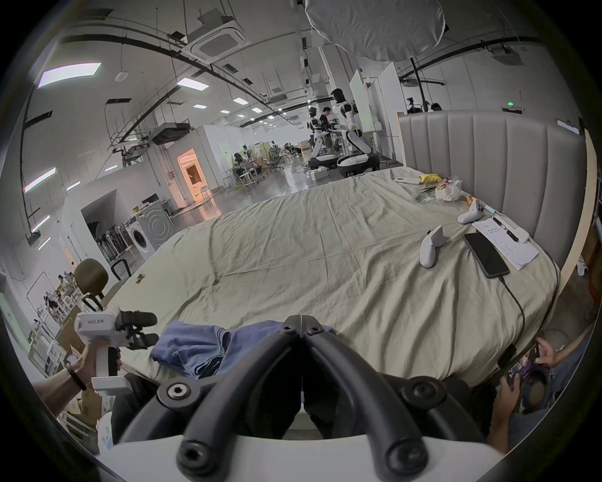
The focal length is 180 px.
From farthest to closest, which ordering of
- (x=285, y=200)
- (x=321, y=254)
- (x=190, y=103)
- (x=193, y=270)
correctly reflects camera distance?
(x=190, y=103) → (x=285, y=200) → (x=193, y=270) → (x=321, y=254)

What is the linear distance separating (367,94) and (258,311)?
4.42m

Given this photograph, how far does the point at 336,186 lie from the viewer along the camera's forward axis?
1020 mm

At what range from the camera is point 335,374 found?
6.1cm

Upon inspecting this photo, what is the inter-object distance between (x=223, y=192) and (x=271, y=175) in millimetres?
1987

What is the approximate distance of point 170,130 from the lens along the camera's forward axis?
15.153 feet

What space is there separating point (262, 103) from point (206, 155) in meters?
3.24

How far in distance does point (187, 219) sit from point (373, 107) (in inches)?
229.24

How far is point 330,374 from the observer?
65 mm

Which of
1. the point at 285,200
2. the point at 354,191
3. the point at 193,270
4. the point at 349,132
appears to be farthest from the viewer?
the point at 349,132

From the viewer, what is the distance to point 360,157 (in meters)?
2.61

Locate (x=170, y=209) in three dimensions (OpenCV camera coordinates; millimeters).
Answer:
(-5425, -1327, 6010)

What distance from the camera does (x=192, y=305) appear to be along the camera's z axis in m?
0.45

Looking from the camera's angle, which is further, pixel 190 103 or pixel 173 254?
pixel 190 103

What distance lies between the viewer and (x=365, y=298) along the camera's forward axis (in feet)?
1.09

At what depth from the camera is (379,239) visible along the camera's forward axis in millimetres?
477

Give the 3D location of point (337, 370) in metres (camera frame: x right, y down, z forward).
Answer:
(0.015, 0.054, 0.061)

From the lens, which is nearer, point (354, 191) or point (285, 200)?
point (354, 191)

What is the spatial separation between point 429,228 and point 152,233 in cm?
315.1

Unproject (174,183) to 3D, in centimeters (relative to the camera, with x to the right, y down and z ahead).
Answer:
(-549.9, -250.8, 620.6)

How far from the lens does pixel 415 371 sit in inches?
7.14

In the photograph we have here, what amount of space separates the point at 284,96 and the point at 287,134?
6.116 feet

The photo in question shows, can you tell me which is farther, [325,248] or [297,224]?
[297,224]
